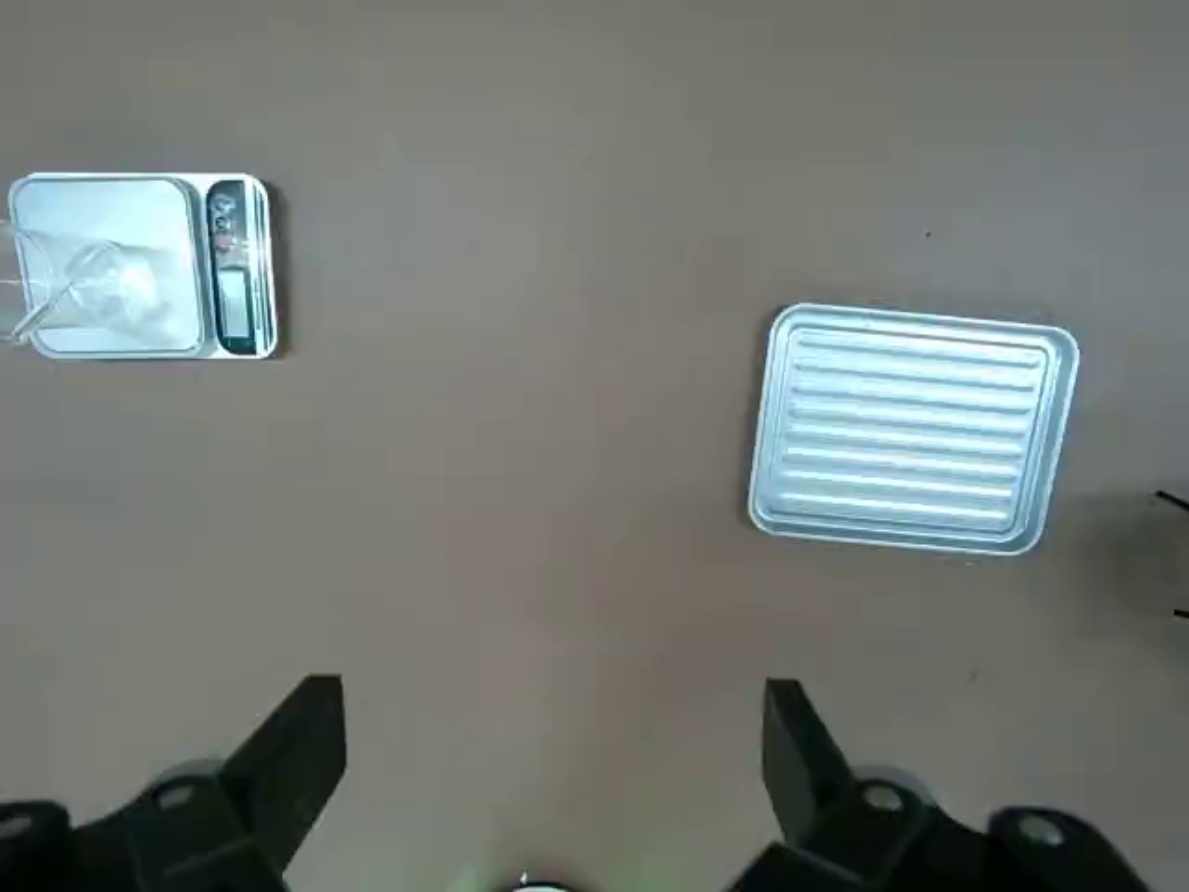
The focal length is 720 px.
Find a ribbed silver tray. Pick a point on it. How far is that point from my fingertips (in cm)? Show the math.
Where the fingertips would meet: pixel (559, 690), depth ≈ 15.6 cm
Ribbed silver tray: pixel (911, 428), depth ≈ 61.6 cm
Forward = object depth - fingertip depth = 61.6 - 15.6 = 46.0 cm
Right of the fingertips ≈ 27.7 cm
Down from the fingertips ≈ -7.5 cm
Distance = √(forward² + right² + down²) = √(46.0² + 27.7² + (-7.5)²) = 54.2 cm
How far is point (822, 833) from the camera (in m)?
0.090
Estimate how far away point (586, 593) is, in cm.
65.7
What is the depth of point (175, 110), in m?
0.586
